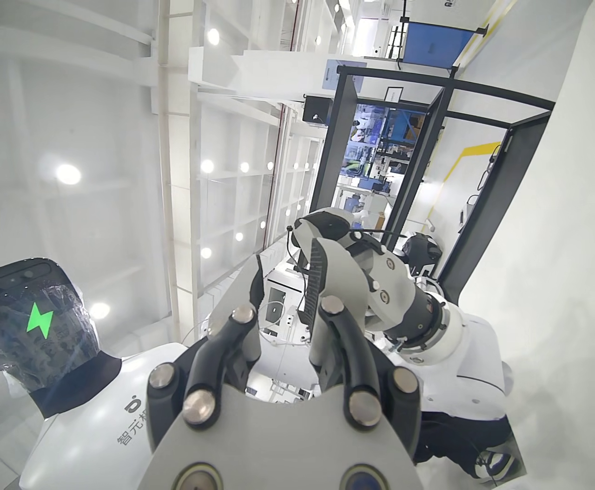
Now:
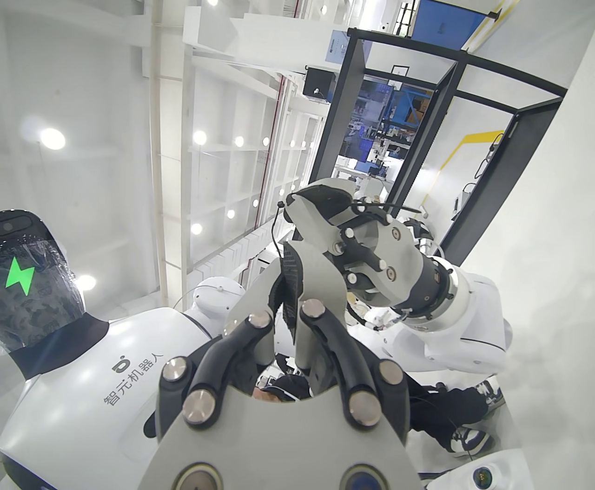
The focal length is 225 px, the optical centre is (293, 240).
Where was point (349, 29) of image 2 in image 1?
[340, 64]
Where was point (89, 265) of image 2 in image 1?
[103, 293]
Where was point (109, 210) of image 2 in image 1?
[122, 240]
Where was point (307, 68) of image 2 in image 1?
[306, 97]
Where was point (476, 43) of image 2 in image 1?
[466, 58]
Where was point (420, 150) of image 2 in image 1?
[418, 168]
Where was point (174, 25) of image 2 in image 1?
[179, 65]
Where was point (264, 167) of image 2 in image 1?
[269, 189]
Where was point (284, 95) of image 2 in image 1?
[285, 122]
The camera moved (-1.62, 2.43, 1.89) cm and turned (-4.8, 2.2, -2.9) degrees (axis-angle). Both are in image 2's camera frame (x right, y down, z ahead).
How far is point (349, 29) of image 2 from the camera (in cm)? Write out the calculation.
Same point in image 1: (340, 64)
Lens distortion: too large to triangulate
Depth ≈ 63.0 cm
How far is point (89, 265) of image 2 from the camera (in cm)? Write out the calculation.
Same point in image 1: (103, 293)
Lens distortion: too large to triangulate
Depth ≈ 254.1 cm
